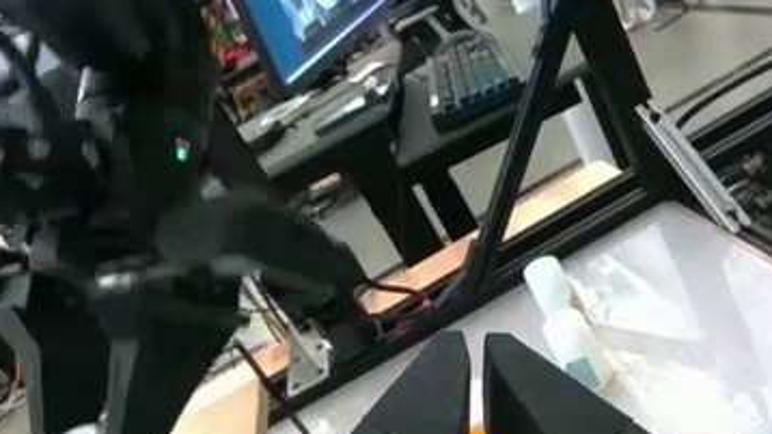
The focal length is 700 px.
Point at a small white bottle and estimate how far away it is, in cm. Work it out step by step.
Position in the image: (574, 348)
Endpoints: (552, 312), (601, 388)
Size in the image = √((601 − 552)² + (388 − 312)²) = 90 px
Physical size ≈ 6.8 cm
Distance from the camera = focal length × physical size / size in the image = 700 × 6.8 / 90 = 52.9 cm
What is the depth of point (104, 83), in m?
0.28
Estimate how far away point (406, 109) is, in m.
1.26
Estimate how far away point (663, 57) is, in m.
3.43
